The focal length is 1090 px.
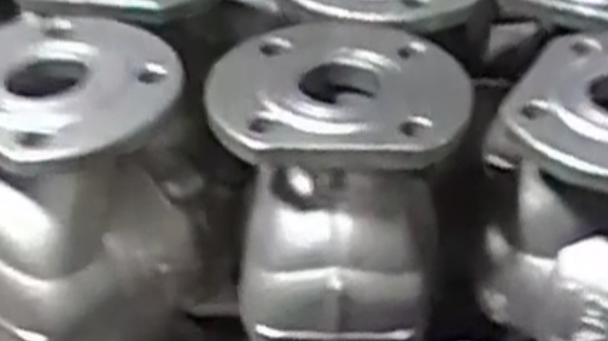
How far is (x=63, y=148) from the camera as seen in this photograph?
634 mm

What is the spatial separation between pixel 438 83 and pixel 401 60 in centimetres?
3.5

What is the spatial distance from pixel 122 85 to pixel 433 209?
267 millimetres

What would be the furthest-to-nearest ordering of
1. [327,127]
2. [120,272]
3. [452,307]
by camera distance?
[452,307]
[120,272]
[327,127]

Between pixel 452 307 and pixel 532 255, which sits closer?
pixel 532 255

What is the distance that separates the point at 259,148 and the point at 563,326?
0.237m

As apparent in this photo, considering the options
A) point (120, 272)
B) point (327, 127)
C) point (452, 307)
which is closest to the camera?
point (327, 127)

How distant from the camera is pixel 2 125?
0.654 m

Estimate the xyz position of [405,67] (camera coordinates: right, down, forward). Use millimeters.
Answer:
(63, -64, 681)

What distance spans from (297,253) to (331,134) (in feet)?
0.282

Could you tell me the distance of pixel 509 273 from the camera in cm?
70.1

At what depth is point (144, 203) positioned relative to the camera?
729mm

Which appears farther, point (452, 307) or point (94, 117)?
point (452, 307)

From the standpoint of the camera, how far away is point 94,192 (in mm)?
672

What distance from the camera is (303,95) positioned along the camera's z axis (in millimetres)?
636

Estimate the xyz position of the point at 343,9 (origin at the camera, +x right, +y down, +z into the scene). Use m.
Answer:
(0.026, -0.105, 0.719)

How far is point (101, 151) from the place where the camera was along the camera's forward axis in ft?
2.142

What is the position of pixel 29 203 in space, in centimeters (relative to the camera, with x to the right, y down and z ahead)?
(-16.6, 2.0, 67.3)

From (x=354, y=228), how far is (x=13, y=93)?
0.715 feet

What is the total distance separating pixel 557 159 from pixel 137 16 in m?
0.331

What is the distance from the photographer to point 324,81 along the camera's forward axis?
67.8 centimetres

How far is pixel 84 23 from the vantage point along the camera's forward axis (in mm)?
759
